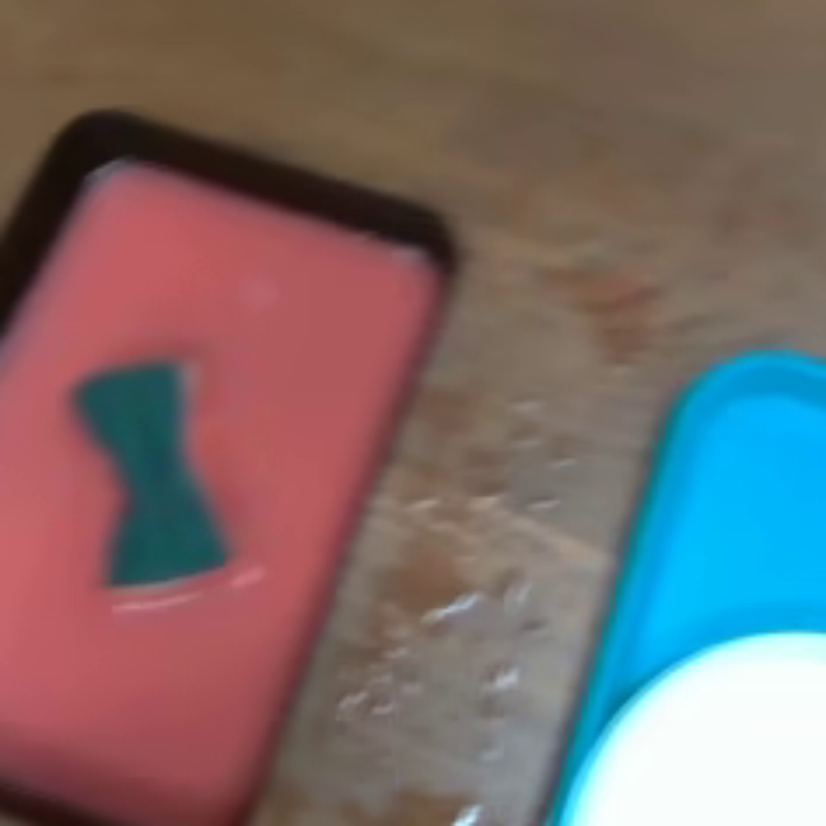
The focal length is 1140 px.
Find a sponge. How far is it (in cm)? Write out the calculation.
Location: (134, 397)
Edges: (132, 369), (169, 583)
Apparent size = sqrt((169 - 132)^2 + (583 - 369)^2) = 217 px
Physical size: about 9.2 cm
Distance from the camera = focal length * physical size / apparent size = 1140 * 9.2 / 217 = 48.3 cm
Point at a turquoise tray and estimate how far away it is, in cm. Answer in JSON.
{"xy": [796, 432], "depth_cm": 48.8}
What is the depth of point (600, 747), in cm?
43.0
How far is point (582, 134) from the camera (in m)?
0.55
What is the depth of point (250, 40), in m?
0.56
